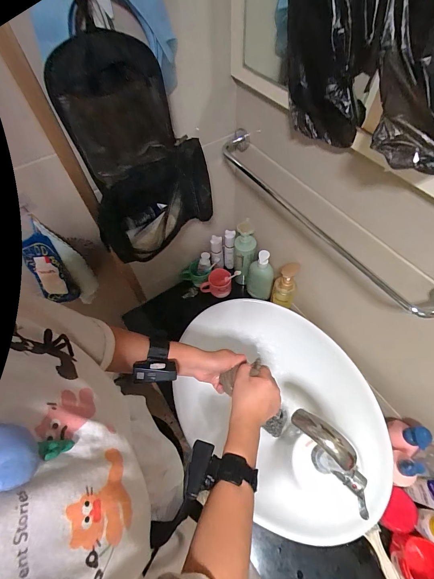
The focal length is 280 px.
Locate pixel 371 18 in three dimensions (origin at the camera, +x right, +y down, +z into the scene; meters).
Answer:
(0.177, -0.311, 0.326)

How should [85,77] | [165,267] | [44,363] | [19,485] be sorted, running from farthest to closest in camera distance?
[165,267]
[85,77]
[44,363]
[19,485]

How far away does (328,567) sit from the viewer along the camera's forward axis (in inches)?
23.55

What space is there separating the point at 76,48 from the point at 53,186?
1.257 ft

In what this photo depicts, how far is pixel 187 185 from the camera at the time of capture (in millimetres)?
623

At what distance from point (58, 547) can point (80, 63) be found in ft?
1.940

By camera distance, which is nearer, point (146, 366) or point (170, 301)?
point (146, 366)

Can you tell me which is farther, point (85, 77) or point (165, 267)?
point (165, 267)

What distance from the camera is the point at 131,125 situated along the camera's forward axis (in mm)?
513

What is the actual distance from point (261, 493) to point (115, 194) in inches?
27.36

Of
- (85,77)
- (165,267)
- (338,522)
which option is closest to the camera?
(85,77)

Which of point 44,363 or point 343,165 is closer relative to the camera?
point 44,363

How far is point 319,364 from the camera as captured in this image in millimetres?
762

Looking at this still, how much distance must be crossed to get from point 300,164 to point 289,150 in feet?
0.118

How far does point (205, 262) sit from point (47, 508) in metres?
0.771

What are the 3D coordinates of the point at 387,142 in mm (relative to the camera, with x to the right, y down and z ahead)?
(203, -174, 337)

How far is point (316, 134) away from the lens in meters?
0.483

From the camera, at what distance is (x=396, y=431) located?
65.9cm

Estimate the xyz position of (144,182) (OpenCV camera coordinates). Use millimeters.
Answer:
(-154, -227, 602)

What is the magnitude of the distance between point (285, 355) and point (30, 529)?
0.705 meters

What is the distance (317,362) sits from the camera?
0.766 m

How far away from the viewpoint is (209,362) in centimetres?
51.0

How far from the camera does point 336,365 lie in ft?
2.426
